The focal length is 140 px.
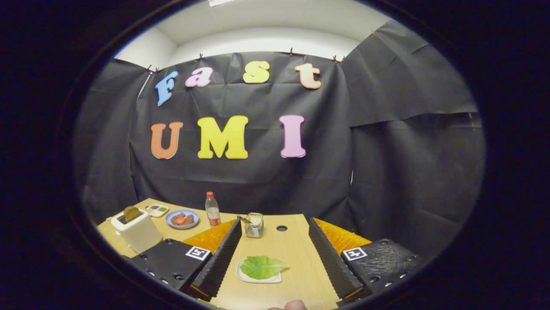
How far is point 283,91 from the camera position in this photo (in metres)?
0.868

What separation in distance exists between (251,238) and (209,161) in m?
0.624

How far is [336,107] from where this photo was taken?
859 mm

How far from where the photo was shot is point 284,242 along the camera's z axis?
0.490 m

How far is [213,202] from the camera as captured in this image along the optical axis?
1.796 ft

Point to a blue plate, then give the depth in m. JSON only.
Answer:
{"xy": [182, 219], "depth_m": 0.549}

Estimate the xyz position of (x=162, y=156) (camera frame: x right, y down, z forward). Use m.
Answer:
(-0.867, 0.005, 0.805)

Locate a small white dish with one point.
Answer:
(157, 210)

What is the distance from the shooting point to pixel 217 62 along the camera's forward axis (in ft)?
2.685

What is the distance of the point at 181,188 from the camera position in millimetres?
831

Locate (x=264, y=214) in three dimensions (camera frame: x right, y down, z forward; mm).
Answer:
(-75, 482, 907)

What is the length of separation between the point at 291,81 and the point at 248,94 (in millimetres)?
328

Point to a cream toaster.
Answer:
(136,230)

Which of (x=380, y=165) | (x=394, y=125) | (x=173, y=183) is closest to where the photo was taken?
(x=394, y=125)

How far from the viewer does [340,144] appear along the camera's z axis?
2.813 feet

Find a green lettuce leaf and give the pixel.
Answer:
(263,266)

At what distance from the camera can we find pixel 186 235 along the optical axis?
44.3cm

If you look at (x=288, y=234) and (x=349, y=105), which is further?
(x=349, y=105)

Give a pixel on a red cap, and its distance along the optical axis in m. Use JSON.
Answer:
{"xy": [210, 194], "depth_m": 0.543}

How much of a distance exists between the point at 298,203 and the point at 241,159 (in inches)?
20.66

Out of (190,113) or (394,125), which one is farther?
(190,113)

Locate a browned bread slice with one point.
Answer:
(131, 213)

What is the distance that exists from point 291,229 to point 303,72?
3.847 ft
